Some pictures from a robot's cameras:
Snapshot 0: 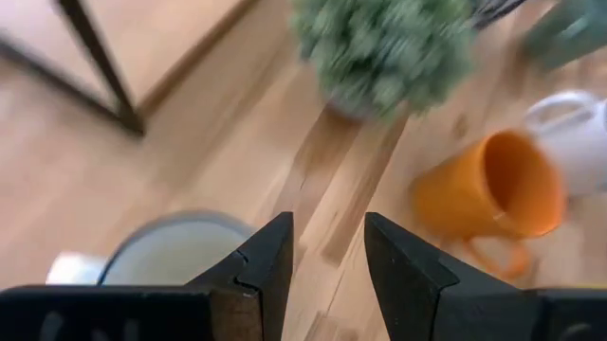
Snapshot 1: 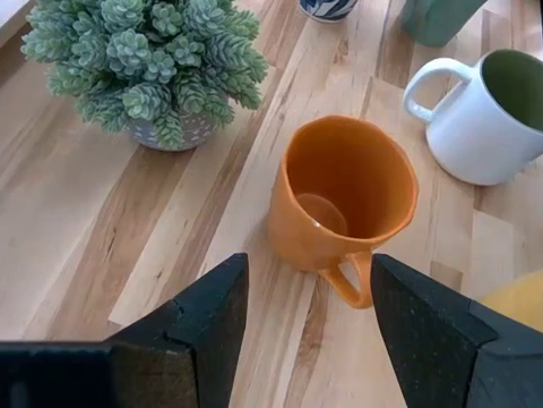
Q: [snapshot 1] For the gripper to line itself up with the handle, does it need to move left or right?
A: right
